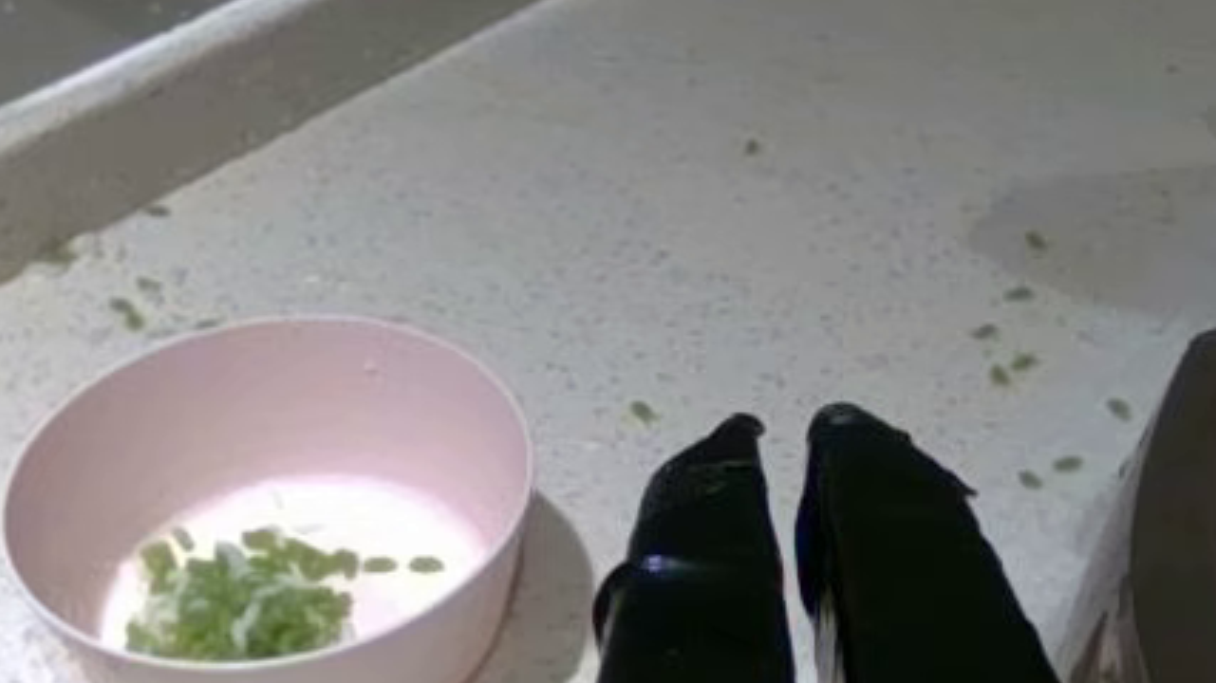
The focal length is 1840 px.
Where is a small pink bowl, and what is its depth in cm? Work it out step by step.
Pixel: (326, 431)
Edges: (7, 540), (516, 540)
Size in pixels = 516 - 7 = 509 px
Real size: about 11.5 cm
Depth = focal length * real size / size in pixels = 1840 * 11.5 / 509 = 41.6 cm
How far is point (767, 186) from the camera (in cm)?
57.0
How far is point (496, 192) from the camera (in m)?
0.57
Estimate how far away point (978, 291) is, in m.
0.53
